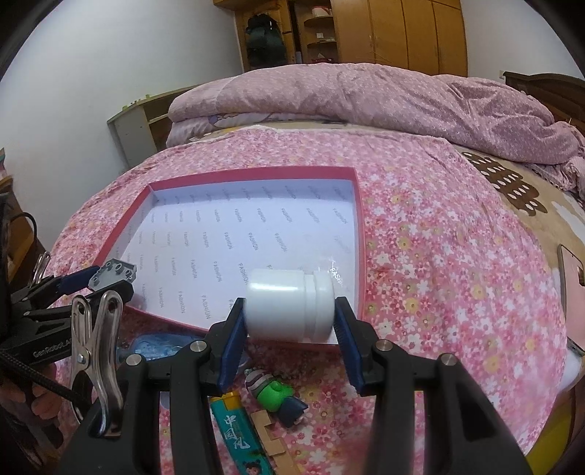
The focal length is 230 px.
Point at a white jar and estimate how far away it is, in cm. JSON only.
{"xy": [288, 301], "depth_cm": 10.5}
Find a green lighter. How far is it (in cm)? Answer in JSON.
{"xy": [238, 430], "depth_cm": 10.4}
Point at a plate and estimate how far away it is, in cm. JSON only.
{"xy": [113, 275], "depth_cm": 14.9}
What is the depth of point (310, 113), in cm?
61.0
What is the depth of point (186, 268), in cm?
20.1
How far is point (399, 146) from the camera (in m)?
0.380
